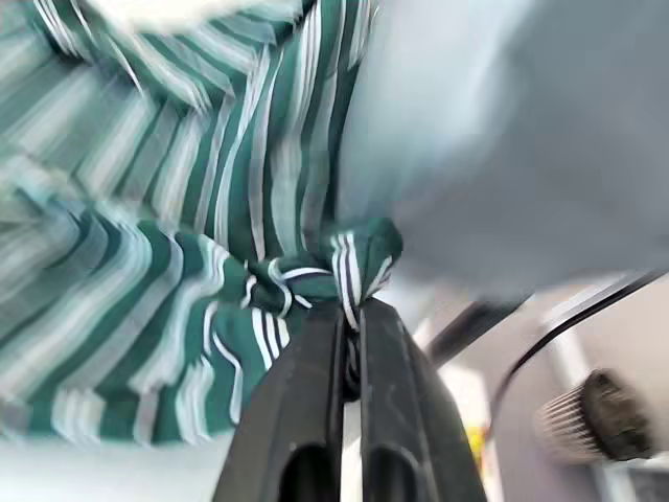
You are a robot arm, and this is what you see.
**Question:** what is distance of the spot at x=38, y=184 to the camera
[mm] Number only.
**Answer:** 141

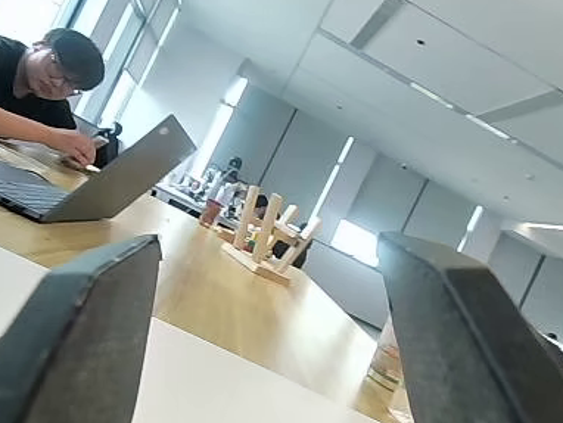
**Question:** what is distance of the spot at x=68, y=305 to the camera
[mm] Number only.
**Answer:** 64

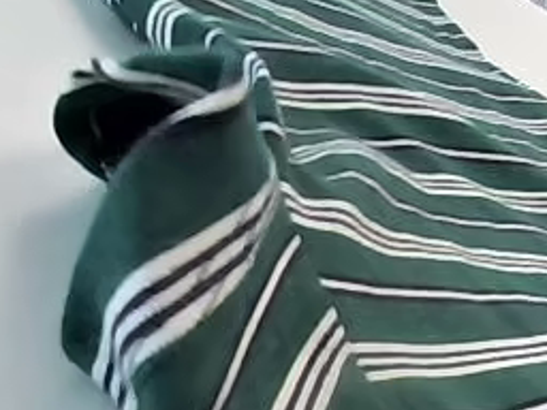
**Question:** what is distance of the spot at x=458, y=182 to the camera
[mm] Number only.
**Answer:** 280

